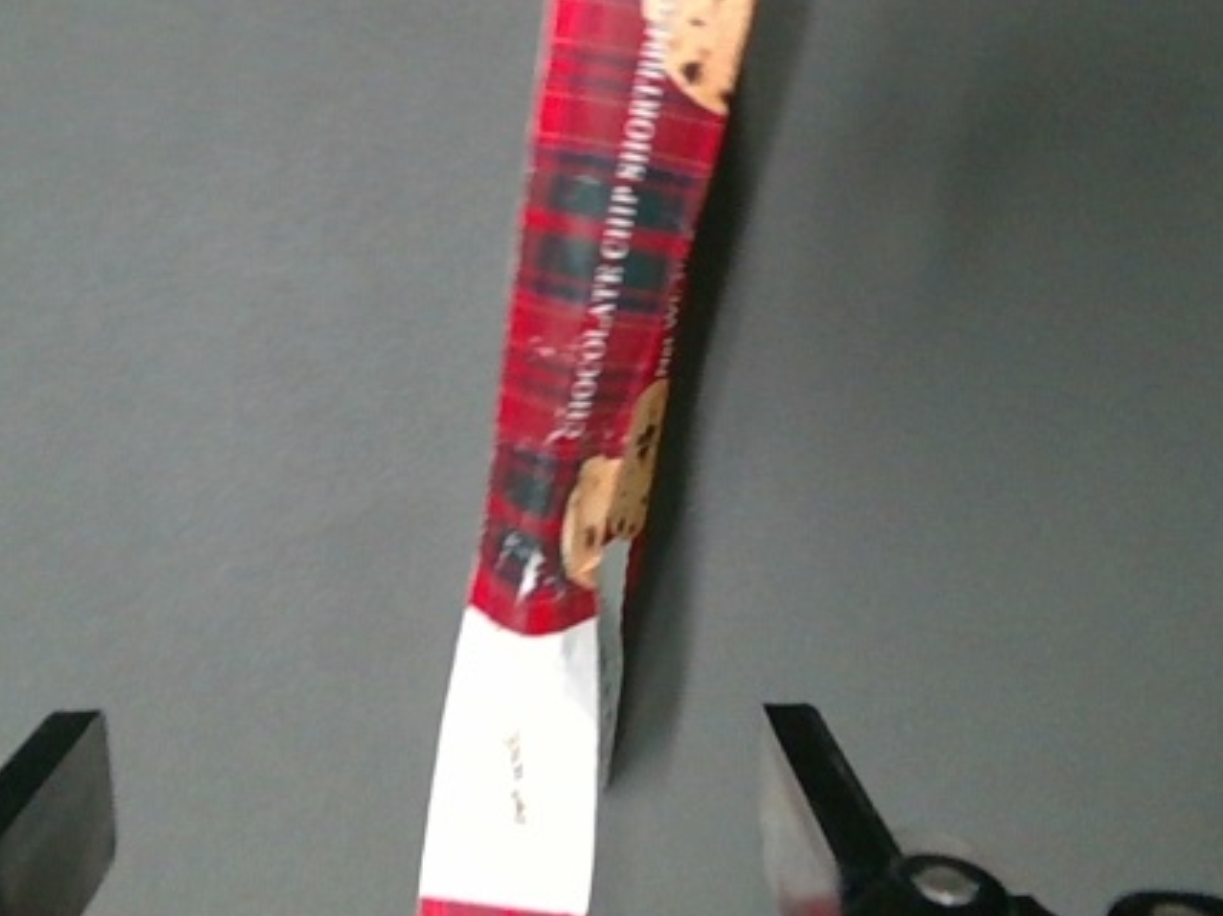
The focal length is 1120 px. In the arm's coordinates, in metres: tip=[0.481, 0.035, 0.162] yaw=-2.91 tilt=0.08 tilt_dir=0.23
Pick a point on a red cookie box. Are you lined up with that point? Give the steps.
Red cookie box: at (595, 429)
Spot straight below the gripper: (475, 545)
Error right in the picture ≈ 0.024 m
Error up in the picture ≈ 0.025 m
Picture right, in the arm's axes = (cos(yaw), sin(yaw)) = (cos(-2.91), sin(-2.91)) = (-0.973, -0.230)
Picture up, in the arm's axes = (-sin(yaw), cos(yaw)) = (0.230, -0.973)
Move = error right · picture right + error up · picture up = 0.024 · (-0.973, -0.230) + 0.025 · (0.230, -0.973) = (-0.018, -0.030) m
Goal = tip + move = (0.481, 0.035) + (-0.018, -0.030) = (0.463, 0.005) m
Distance to move = √((-0.018)² + (-0.030)²) = 0.035 m
Lined up (within 0.02 m)? 0.035 ≥ 0.02, so no
